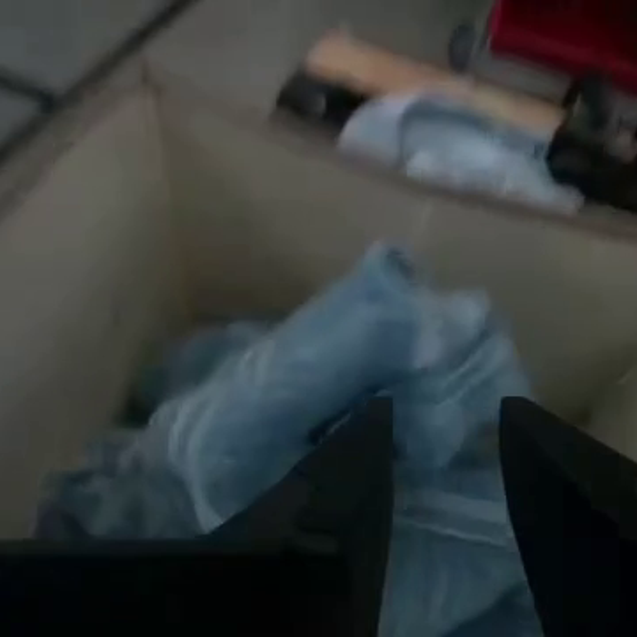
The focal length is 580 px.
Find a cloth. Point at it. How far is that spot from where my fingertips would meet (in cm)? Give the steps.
Where the fingertips would meet: pixel (450, 425), depth ≈ 11.0 cm
Cloth: pixel (422, 133), depth ≈ 39.3 cm
Ahead = object depth - fingertip depth = 39.3 - 11.0 = 28.3 cm
Right of the fingertips ≈ 0.7 cm
Down from the fingertips ≈ -15.1 cm
Total distance = √(ahead² + right² + down²) = √(28.3² + 0.7² + (-15.1)²) = 32.1 cm
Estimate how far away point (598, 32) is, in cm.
175.0
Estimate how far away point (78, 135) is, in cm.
23.3
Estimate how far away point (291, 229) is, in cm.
28.0
